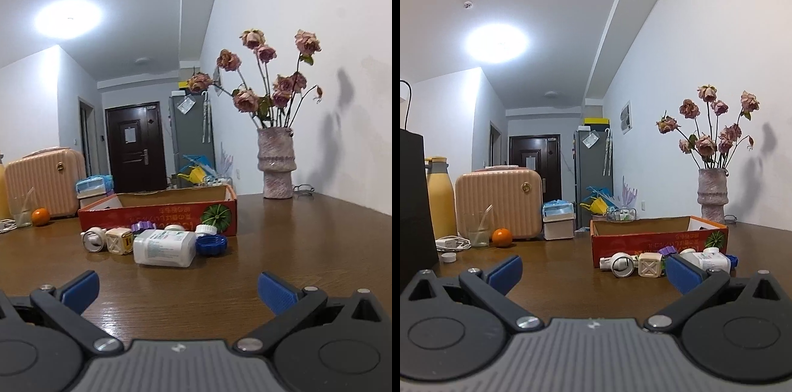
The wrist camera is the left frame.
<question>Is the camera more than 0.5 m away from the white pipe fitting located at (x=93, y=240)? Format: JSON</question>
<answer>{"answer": false}</answer>
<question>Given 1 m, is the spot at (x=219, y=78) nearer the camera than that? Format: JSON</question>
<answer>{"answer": false}</answer>
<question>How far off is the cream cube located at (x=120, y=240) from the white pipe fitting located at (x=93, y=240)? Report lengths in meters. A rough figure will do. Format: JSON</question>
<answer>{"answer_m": 0.06}</answer>
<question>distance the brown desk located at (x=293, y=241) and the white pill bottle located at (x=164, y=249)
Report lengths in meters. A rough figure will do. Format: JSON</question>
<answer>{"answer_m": 0.23}</answer>
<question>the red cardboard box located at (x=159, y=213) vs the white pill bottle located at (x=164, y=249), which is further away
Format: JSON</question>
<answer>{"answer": "red cardboard box"}</answer>
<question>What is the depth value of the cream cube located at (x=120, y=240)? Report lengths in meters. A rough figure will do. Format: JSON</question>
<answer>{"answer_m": 0.40}</answer>
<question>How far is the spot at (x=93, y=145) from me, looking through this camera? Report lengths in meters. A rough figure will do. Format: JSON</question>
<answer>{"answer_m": 4.15}</answer>
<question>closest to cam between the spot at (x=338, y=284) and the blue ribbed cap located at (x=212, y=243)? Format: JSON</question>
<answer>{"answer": "spot at (x=338, y=284)"}</answer>
